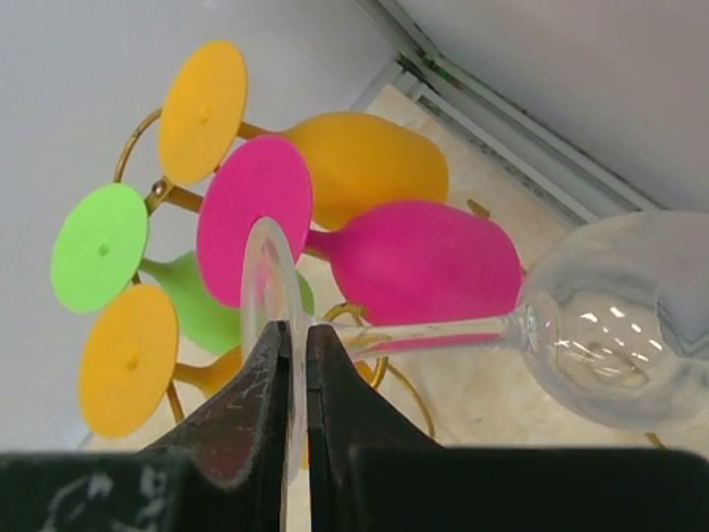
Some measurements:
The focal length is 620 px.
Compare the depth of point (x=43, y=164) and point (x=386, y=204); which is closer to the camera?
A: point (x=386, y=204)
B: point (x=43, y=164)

A: point (x=386, y=204)

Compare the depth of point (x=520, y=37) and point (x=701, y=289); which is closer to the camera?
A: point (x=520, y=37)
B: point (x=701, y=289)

B: point (x=701, y=289)

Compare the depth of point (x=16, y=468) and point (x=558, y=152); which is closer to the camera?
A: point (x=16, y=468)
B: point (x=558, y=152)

A: point (x=16, y=468)

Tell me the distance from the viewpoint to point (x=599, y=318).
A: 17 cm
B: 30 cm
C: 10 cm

A: 17 cm

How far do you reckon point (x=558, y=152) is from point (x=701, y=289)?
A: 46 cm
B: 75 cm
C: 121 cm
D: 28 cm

A: 46 cm

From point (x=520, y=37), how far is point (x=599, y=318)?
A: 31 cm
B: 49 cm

A: 31 cm

